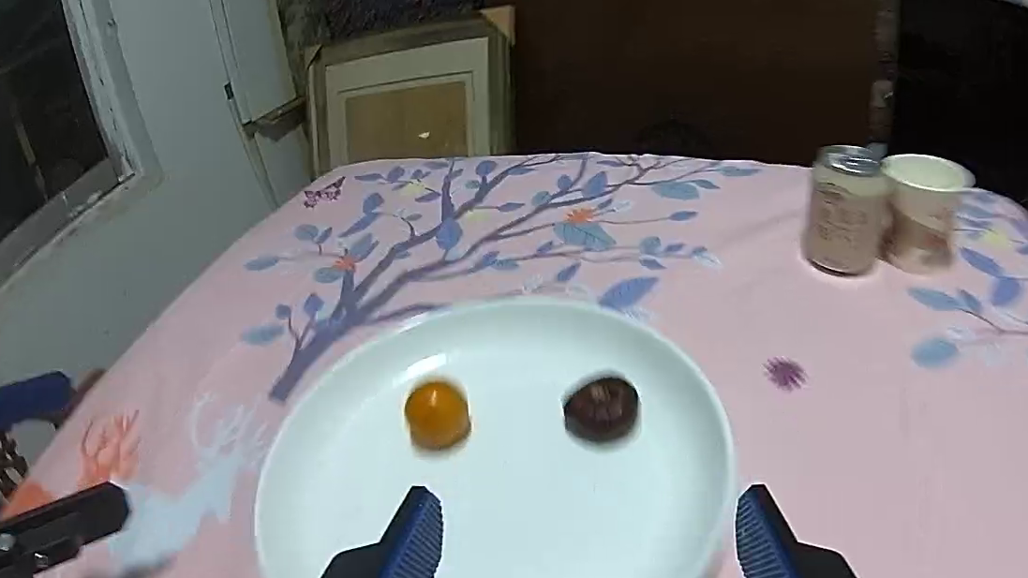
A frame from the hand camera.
(1) I'd like to know the width of the dark purple-brown fruit located at (600, 411). Use millimeters. Digits only.
Solution: 41
(2) What depth would a depth sensor at the camera report for the paper cup? Use millimeters. Digits only.
Solution: 376
(3) From this vantage point, how far off is the dark purple-brown fruit located at (600, 411)? Use millimeters. Digits only.
Solution: 314
